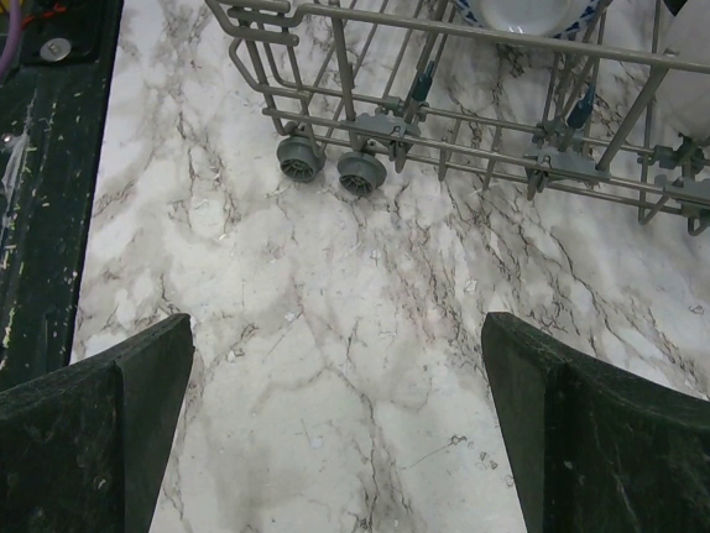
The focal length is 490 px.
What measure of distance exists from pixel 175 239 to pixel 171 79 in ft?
0.537

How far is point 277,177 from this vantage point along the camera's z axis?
1.236 ft

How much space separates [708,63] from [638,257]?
0.165 meters

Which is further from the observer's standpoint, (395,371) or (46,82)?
(46,82)

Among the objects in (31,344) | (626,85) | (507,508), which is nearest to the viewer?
(507,508)

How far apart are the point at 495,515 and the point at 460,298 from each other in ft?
0.426

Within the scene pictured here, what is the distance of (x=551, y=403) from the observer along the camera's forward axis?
0.099 metres

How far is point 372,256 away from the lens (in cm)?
34.3

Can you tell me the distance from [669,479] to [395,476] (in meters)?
0.242

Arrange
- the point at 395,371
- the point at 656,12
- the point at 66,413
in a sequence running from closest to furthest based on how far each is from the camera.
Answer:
the point at 66,413 → the point at 395,371 → the point at 656,12

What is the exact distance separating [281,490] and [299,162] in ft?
0.709

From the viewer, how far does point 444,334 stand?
0.316 meters

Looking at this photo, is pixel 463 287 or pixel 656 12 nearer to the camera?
pixel 463 287

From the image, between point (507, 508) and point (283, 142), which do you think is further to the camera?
point (283, 142)

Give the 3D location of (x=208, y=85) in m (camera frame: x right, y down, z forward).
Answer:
(-0.128, -0.158, 0.423)

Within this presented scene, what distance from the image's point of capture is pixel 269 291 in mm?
338

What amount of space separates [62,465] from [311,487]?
225 mm

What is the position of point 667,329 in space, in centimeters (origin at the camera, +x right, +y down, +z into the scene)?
(19.9, 4.0, 30.6)

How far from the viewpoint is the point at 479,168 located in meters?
0.338

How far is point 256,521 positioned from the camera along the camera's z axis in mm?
280

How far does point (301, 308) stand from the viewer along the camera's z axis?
33.1 cm

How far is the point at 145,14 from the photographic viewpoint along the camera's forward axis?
1.542 feet

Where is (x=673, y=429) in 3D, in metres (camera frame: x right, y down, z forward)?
(0.041, 0.021, 0.062)
